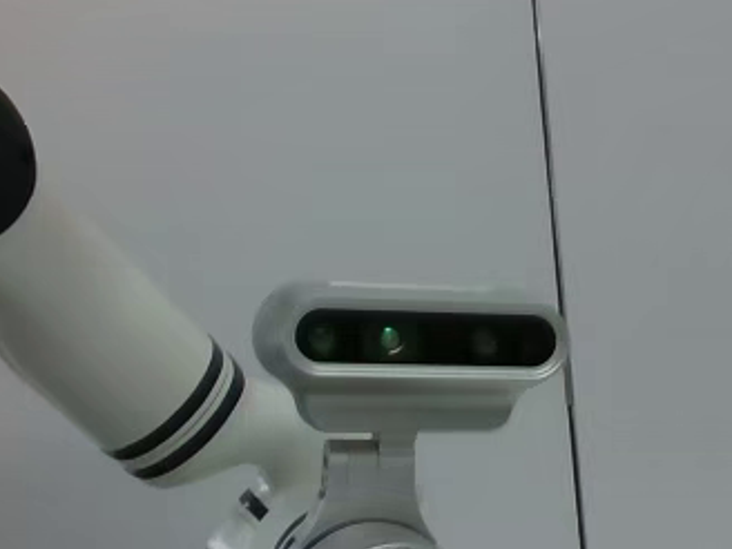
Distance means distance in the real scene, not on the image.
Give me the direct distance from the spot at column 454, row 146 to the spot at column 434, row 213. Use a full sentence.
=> Going straight from the spot at column 454, row 146 to the spot at column 434, row 213 covers 42 mm.
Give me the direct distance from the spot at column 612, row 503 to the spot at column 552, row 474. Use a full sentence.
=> Going straight from the spot at column 612, row 503 to the spot at column 552, row 474 covers 42 mm.
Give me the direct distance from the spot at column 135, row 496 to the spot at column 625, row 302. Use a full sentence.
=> Going straight from the spot at column 135, row 496 to the spot at column 625, row 302 covers 322 mm.
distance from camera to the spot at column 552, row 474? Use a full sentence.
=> The range from the camera to the spot at column 552, row 474 is 822 mm.
